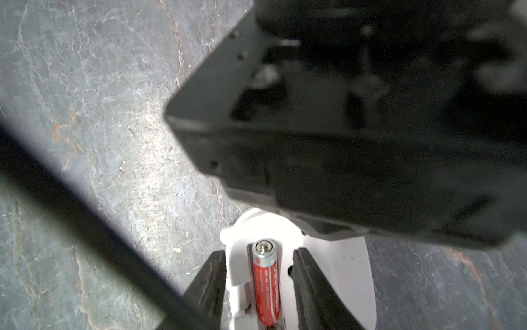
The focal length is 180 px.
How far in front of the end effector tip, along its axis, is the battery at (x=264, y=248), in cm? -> 1.6 cm.
